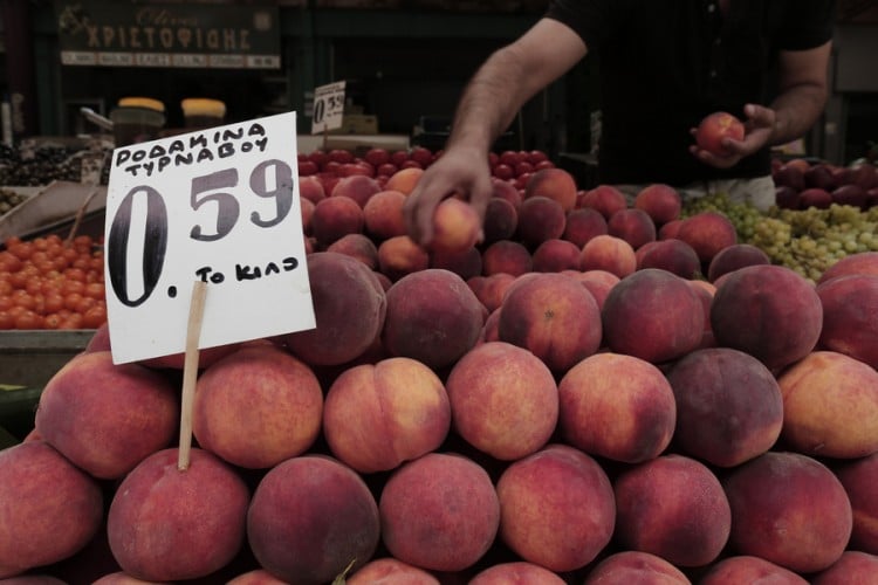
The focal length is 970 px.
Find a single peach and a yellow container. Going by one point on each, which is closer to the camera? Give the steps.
Single peach: at (788, 511), depth ≈ 55.0 cm
Yellow container: at (137, 119), depth ≈ 217.0 cm
Compare the depths: 55.0 < 217.0
Closer to the camera: single peach
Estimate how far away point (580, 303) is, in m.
0.611
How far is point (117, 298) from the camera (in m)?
0.567
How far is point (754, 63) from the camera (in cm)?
123.3
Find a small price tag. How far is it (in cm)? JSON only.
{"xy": [205, 239], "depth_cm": 56.1}
